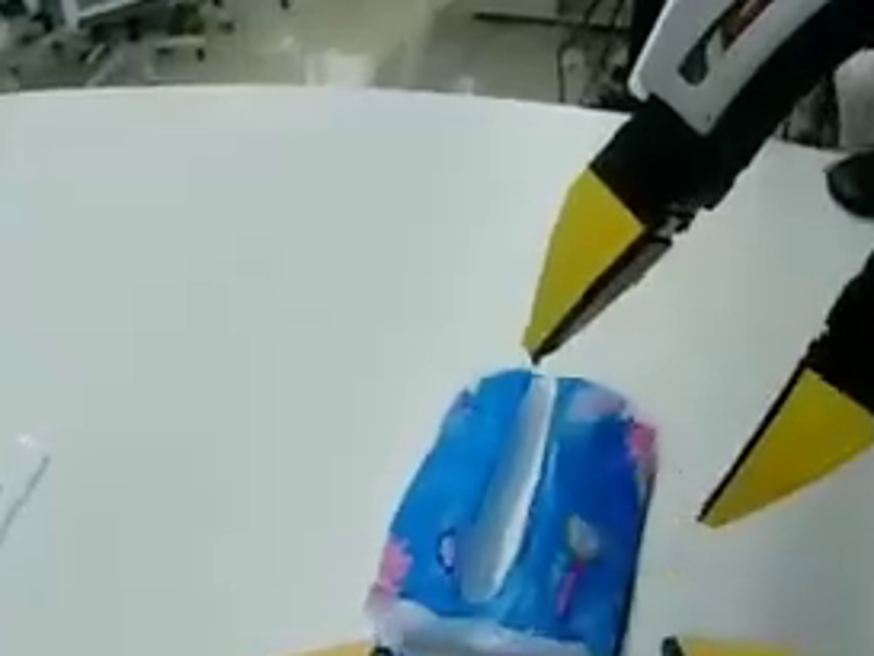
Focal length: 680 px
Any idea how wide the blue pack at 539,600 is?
Approximately 10.0 cm
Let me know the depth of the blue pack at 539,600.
Approximately 23.8 cm
